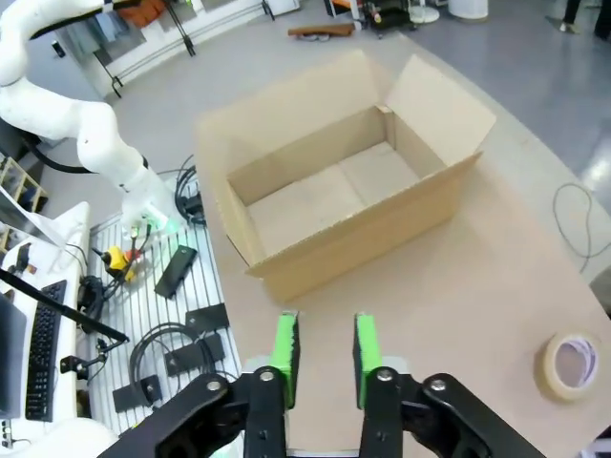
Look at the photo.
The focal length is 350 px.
| range to the box at <354, 239> (inches) | 19.7 |
| roll (x, y) | <570, 364> |
